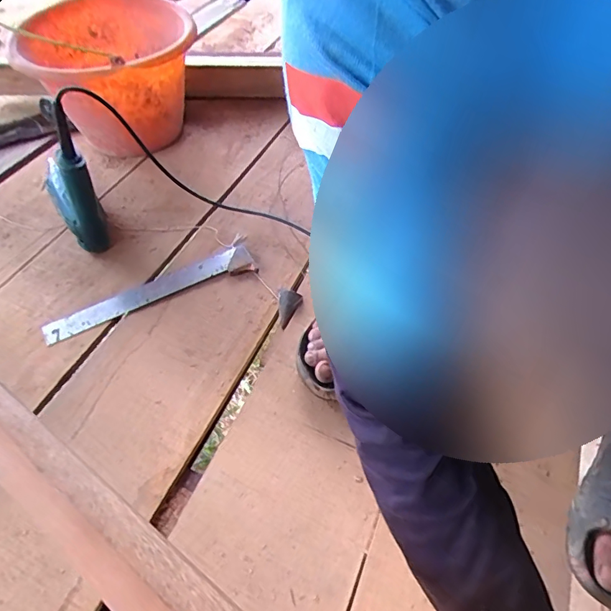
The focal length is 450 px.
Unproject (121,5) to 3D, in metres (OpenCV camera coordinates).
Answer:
(-0.342, -0.556, 0.832)

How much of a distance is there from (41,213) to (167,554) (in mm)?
645

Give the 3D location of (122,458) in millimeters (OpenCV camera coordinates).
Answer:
(-206, 173, 520)

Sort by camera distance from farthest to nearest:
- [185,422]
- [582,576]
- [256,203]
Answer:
[256,203] → [185,422] → [582,576]

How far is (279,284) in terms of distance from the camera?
673mm

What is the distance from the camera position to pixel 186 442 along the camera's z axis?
535mm

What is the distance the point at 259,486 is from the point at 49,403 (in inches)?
10.92

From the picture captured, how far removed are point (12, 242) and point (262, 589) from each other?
0.592 metres

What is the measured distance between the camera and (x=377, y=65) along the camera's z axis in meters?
0.182

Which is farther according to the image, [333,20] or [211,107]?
[211,107]

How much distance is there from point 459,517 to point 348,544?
22.9 cm

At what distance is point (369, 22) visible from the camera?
17.5 centimetres

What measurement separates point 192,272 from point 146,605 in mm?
486

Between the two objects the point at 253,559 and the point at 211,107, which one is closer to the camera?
the point at 253,559

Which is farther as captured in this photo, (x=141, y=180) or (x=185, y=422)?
(x=141, y=180)

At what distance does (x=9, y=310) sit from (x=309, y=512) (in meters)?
0.477

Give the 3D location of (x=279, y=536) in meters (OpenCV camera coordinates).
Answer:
(-0.027, 0.239, 0.478)

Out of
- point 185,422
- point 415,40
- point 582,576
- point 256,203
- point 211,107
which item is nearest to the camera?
point 415,40

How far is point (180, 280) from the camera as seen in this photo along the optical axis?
26.13 inches

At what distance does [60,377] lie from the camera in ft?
1.892

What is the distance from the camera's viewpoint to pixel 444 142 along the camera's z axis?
19.5 centimetres

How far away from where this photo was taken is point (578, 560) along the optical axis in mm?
440

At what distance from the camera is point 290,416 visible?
550 millimetres
